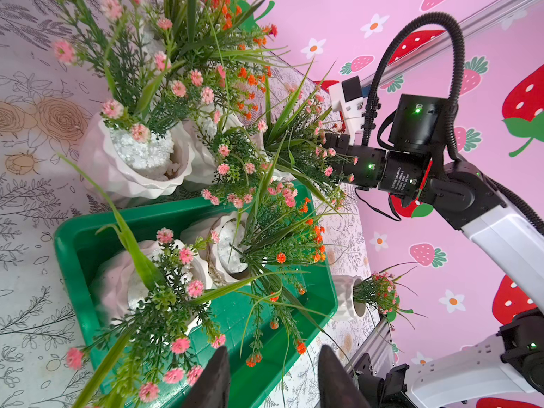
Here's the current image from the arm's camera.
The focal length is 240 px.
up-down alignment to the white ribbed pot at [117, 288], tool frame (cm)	down: 5
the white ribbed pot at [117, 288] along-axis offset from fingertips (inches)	3
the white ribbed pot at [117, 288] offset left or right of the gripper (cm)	left: 13
